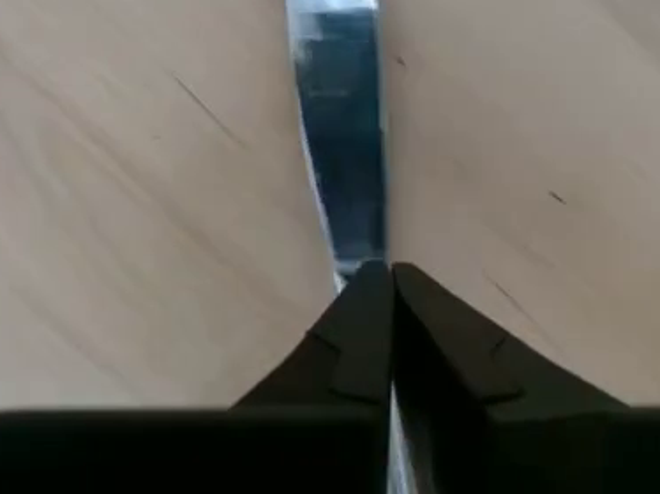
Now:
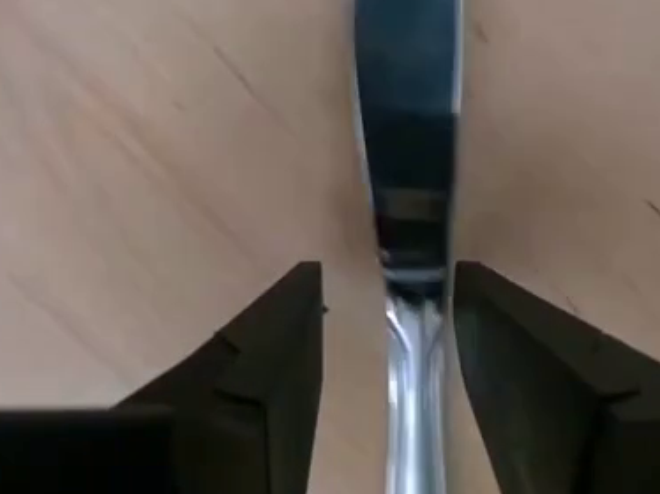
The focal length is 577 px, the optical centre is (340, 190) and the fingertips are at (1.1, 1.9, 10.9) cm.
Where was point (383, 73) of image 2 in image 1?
[323, 105]
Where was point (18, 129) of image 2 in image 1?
[18, 164]
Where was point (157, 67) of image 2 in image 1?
[137, 105]
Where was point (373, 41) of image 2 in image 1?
[311, 78]
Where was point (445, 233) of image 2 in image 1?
[383, 230]
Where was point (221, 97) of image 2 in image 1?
[191, 127]
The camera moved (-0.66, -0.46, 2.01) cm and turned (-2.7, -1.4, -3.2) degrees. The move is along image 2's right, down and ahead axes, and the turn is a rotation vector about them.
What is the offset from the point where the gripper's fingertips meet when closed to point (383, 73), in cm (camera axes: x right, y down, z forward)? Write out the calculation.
Same point in image 1: (323, 105)
Lens distortion: small
Corrected for the turn = (323, 105) rotated by (2.7, 1.4, 3.2) degrees = (343, 77)
Parallax in x = 343 - 383 = -40 px
Pixels from centre = 343 - 340 = 3 px
Depth = (focal length * move right - pixels from centre * move ahead) / parallax = (577 * (-0.66) - 3 * 2.01) / (-40) = (-380.82 - 6.03) / (-40) = -386.85 / (-40) = 9.7 cm
Right of the camera = (x - centre x) * depth / focal length = (383 - 340) * 9.7 / 577 = 0.7 cm
Down from the camera = (y - centre y) * depth / focal length = (73 - 190) * 9.7 / 577 = -2.0 cm
From the fingertips = (right, down, depth) - fingertips = (0.7, -2.0, 9.7) - (1.1, 1.9, 10.9) = (-0.4, -3.9, -1.2) cm
Between the fingers? no
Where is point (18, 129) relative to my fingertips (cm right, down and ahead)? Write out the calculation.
Same point in image 1: (18, 164)
Lens distortion: small
Corrected for the turn = (18, 164) rotated by (2.7, 1.4, 3.2) degrees = (38, 120)
Parallax in x = 38 - 18 = 20 px
Pixels from centre = 38 - 340 = -302 px
Depth = (focal length * move right - pixels from centre * move ahead) / parallax = (577 * (-0.66) - (-302) * 2.01) / 20 = (-380.82 - (-607.02)) / 20 = 226.2 / 20 = 11.3 cm
Right of the camera = (x - centre x) * depth / focal length = (18 - 340) * 11.3 / 577 = -6.3 cm
Down from the camera = (y - centre y) * depth / focal length = (129 - 190) * 11.3 / 577 = -1.2 cm
From the fingertips = (right, down, depth) - fingertips = (-6.3, -1.2, 11.3) - (1.1, 1.9, 10.9) = (-7.4, -3.1, 0.4) cm
Between the fingers? no
